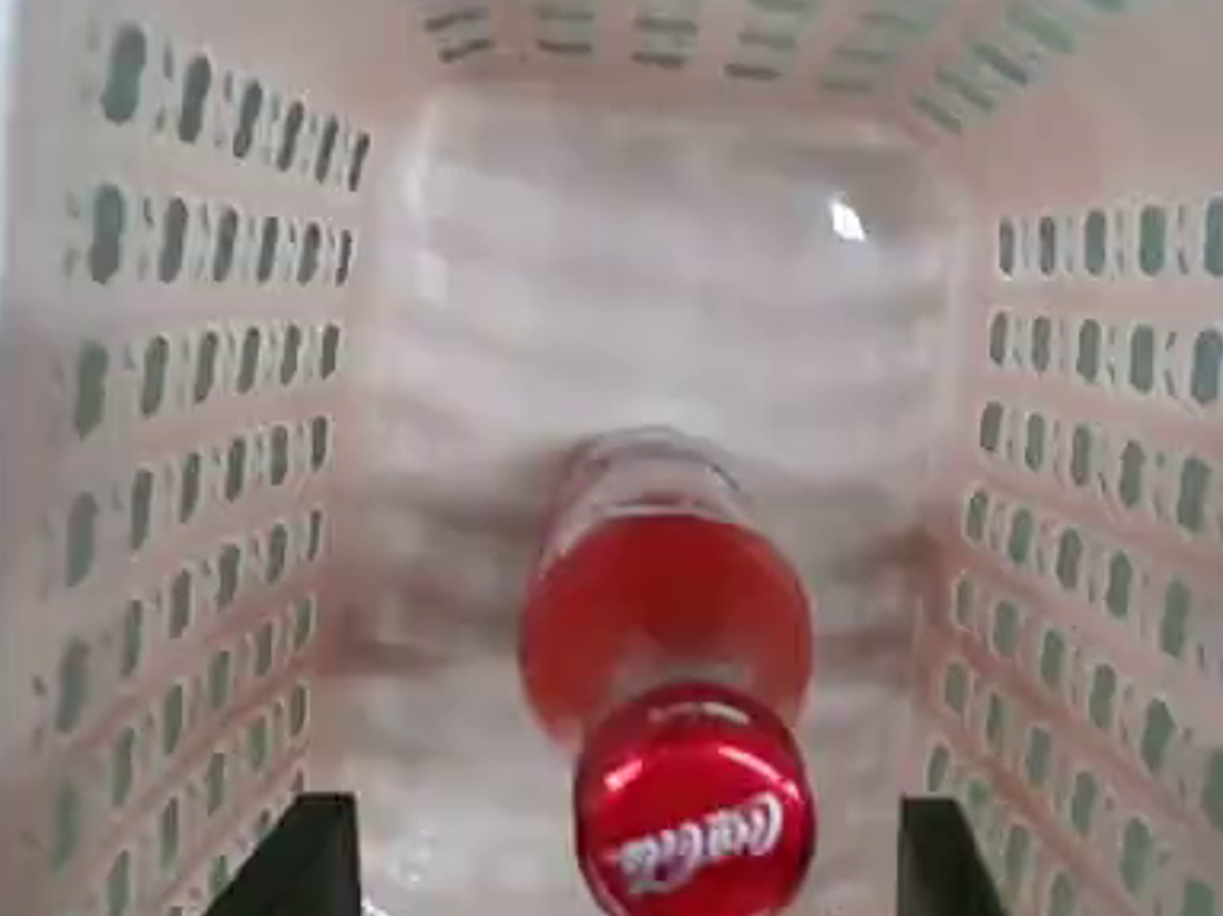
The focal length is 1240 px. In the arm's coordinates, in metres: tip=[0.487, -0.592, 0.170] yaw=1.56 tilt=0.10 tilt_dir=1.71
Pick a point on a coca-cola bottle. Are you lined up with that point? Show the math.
Coca-cola bottle: at (684, 812)
Where the gripper would land: (633, 840)
Gap right in the image ≈ 0.006 m
Gap up in the image ≈ 0.010 m
Image right, in the arm's axes = (cos(yaw), sin(yaw)) = (cos(1.56), sin(1.56)) = (0.011, 1.000)
Image up, in the arm's axes = (-sin(yaw), cos(yaw)) = (-1.000, 0.011)
Move = gap right · image right + gap up · image up = 0.006 · (0.011, 1.000) + 0.010 · (-1.000, 0.011) = (-0.010, 0.006) m
New position = tip + move = (0.487, -0.592) + (-0.010, 0.006) = (0.477, -0.586) m
Length of the move = √((-0.010)² + 0.006²) = 0.012 m
Lined up (within 0.02 m)? 0.012 < 0.02, so yes
